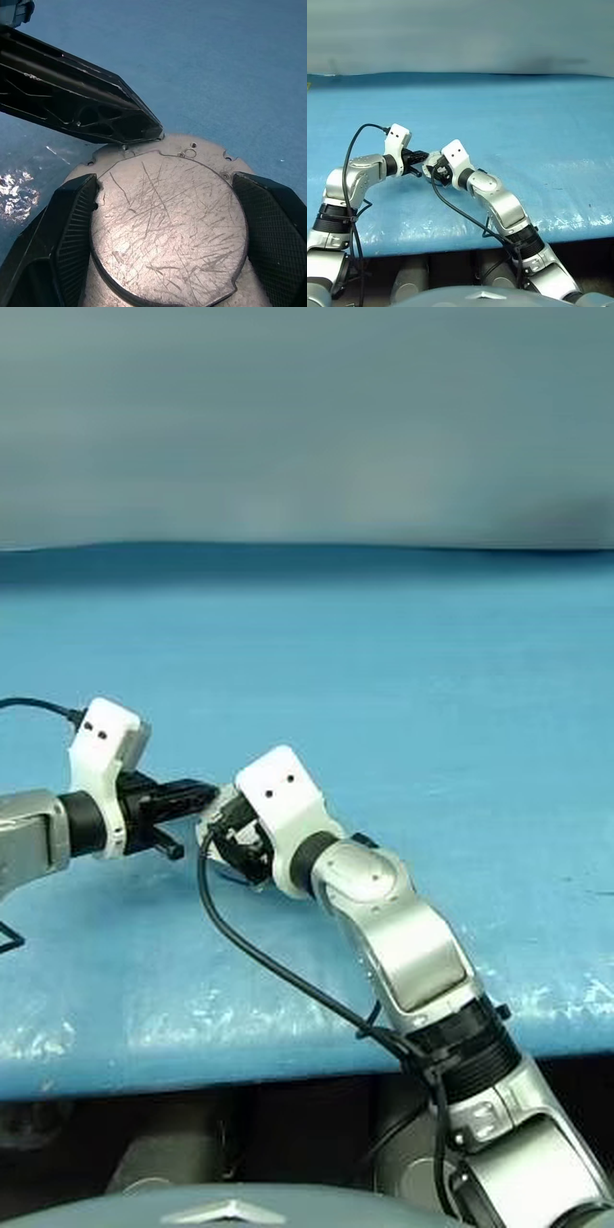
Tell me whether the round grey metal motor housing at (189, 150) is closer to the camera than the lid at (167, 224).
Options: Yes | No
No
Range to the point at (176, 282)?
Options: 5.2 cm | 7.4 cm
7.4 cm
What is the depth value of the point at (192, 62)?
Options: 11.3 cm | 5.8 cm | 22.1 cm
22.1 cm
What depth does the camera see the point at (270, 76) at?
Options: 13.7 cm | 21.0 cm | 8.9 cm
21.0 cm
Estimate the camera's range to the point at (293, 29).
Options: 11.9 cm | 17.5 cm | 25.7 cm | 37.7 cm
25.7 cm
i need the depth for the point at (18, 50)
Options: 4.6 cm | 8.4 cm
8.4 cm
